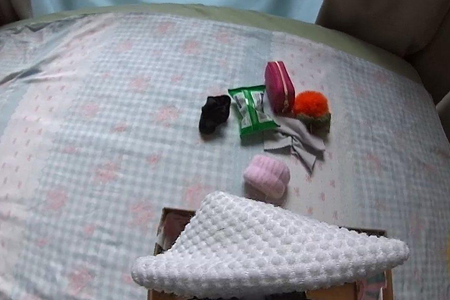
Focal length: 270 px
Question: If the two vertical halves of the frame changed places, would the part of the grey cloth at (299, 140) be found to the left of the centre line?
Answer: yes

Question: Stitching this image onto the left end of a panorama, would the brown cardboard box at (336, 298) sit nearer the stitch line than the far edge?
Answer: yes

